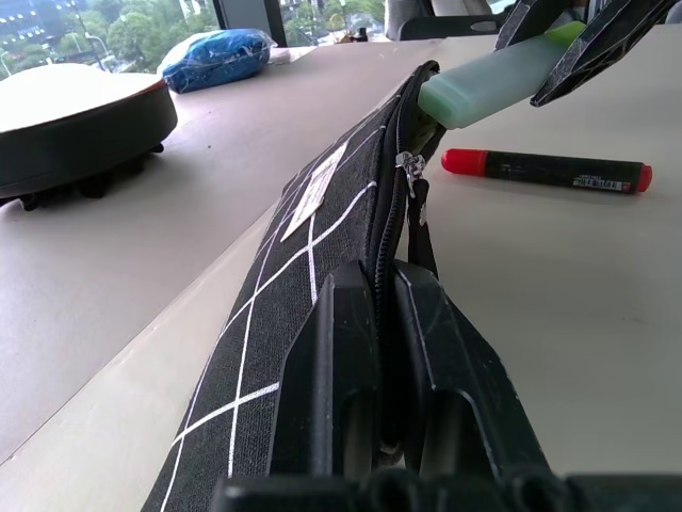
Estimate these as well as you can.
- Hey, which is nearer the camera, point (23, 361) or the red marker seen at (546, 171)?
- point (23, 361)
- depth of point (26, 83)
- roughly 352 mm
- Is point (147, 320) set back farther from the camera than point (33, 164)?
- no
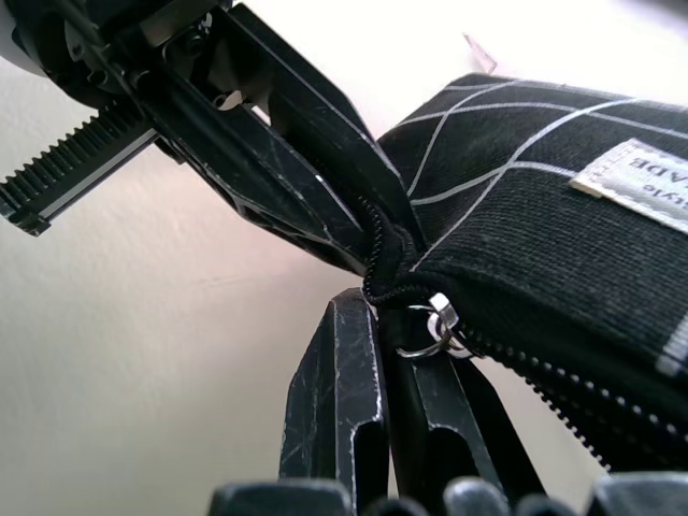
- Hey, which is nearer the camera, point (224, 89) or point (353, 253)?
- point (353, 253)
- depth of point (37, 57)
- roughly 93 mm
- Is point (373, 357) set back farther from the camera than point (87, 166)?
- no
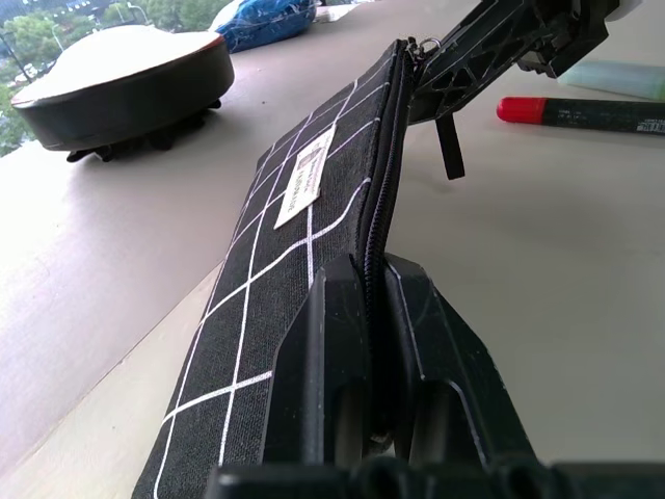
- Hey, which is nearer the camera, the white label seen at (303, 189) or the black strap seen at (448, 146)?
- the white label
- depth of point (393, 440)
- roughly 73 mm
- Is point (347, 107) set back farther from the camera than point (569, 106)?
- no
